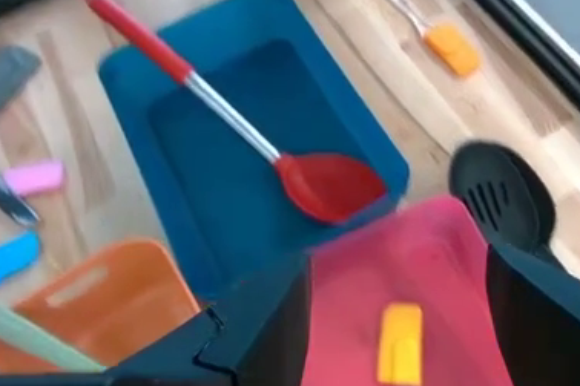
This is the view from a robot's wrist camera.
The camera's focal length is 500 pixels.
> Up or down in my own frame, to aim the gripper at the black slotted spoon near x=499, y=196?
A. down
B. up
A
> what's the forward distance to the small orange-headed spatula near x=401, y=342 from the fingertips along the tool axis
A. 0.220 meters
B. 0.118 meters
A
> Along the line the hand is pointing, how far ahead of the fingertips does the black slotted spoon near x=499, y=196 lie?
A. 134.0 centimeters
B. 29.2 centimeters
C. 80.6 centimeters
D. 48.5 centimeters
B
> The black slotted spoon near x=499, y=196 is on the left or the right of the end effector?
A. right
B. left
A
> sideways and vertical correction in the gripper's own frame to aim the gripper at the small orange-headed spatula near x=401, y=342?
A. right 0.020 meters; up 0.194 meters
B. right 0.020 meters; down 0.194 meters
B
